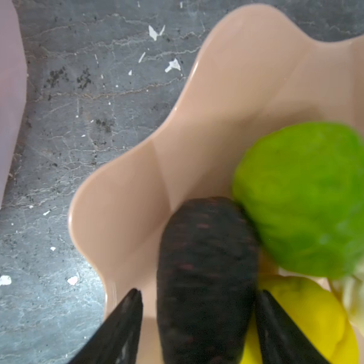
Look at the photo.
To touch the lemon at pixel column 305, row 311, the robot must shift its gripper 5.2 centimeters right, 0.9 centimeters down and 0.1 centimeters back.
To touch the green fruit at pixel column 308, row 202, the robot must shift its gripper 5.0 centimeters right, 3.9 centimeters up and 1.5 centimeters forward.
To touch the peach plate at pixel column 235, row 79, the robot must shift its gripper 1.8 centimeters right, 8.5 centimeters up and 4.3 centimeters forward.
